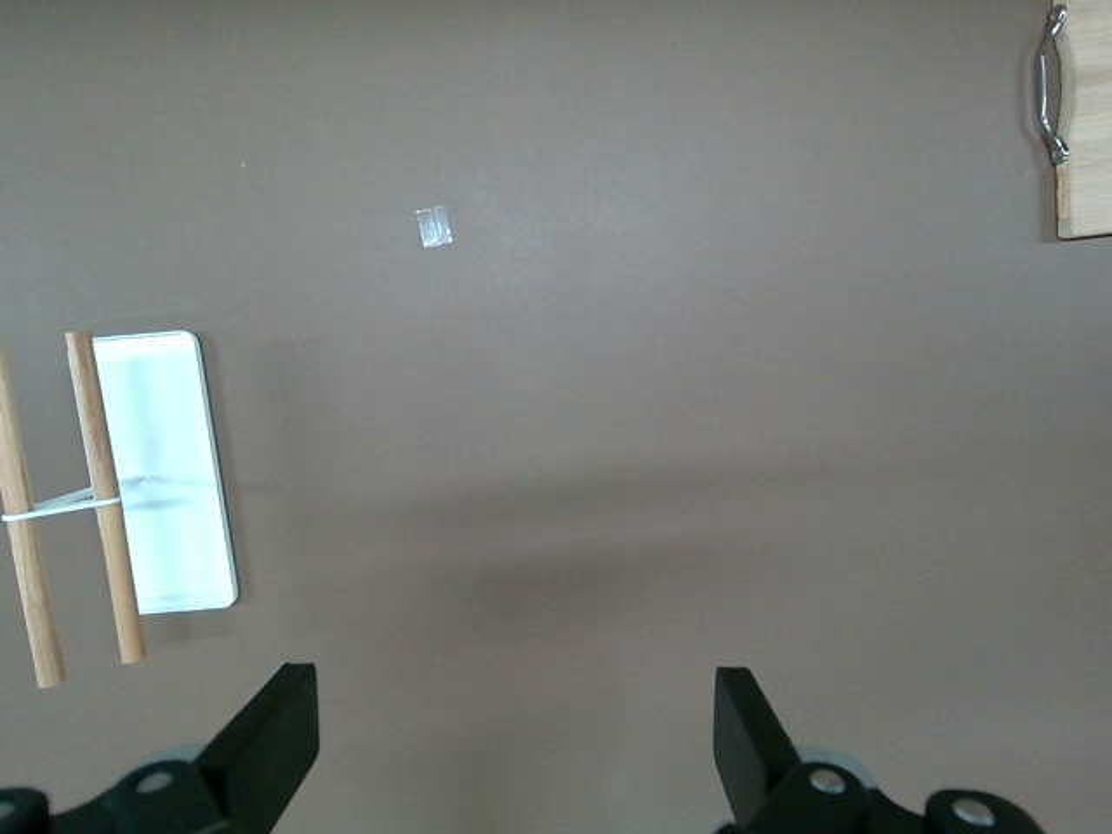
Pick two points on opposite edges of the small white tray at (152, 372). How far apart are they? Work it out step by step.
True span ≈ 24.1 cm
Opposite edges: (144, 335), (192, 610)
Span in the image = √((192 - 144)² + (610 - 335)²) = 279 px
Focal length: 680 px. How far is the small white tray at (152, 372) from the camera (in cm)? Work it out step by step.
Depth = focal length × true span / span in the image = 680 × 24.1 / 279 = 58.7 cm
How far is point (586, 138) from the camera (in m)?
0.54
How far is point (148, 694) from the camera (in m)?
0.60
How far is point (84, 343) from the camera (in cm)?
46.6
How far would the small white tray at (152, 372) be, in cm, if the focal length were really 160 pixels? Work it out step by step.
Depth = focal length × true span / span in the image = 160 × 24.1 / 279 = 13.8 cm
